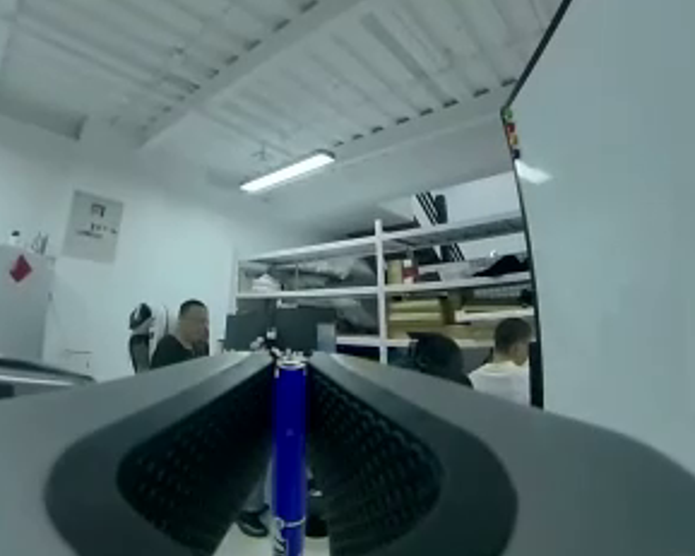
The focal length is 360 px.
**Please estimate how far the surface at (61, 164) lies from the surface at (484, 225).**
The distance is about 3.51 m.

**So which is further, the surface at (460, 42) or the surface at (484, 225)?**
The surface at (484, 225) sits farther back.

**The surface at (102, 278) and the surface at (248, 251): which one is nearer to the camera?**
The surface at (102, 278) is closest.

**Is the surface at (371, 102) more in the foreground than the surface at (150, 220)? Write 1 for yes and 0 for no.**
1

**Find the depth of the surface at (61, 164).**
The surface at (61, 164) sits about 2.46 m away.

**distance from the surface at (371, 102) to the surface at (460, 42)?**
Around 0.88 m, point to point.

